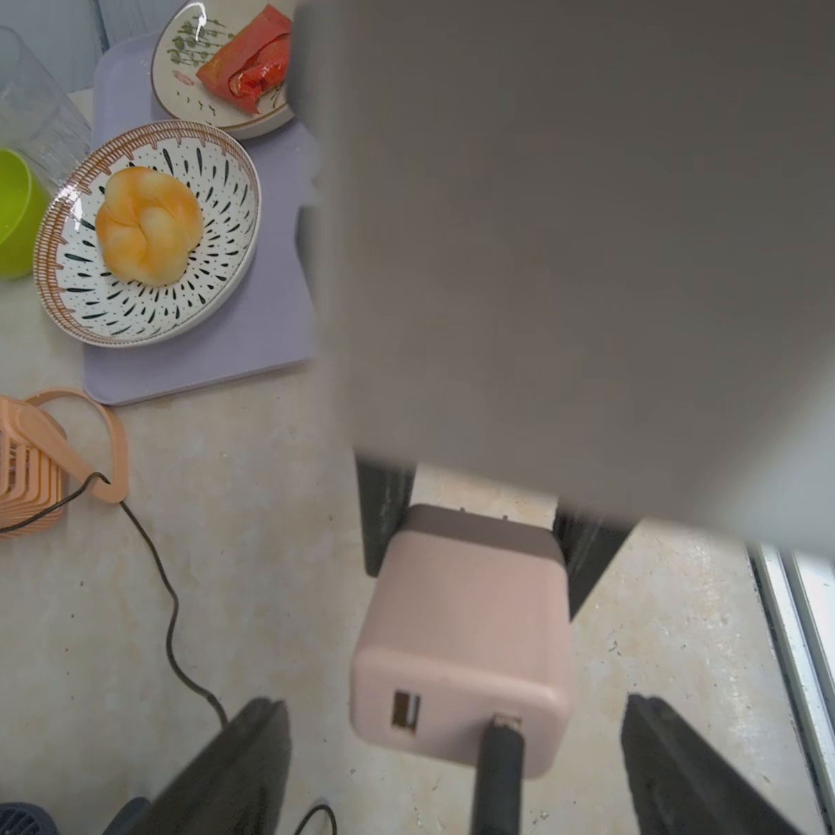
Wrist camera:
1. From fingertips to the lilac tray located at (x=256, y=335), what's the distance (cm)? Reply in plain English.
Distance is 35.0cm.
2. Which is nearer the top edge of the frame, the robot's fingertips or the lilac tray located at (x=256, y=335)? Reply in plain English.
The lilac tray located at (x=256, y=335) is closer to the top edge than the robot's fingertips.
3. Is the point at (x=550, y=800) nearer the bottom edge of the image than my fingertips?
Yes.
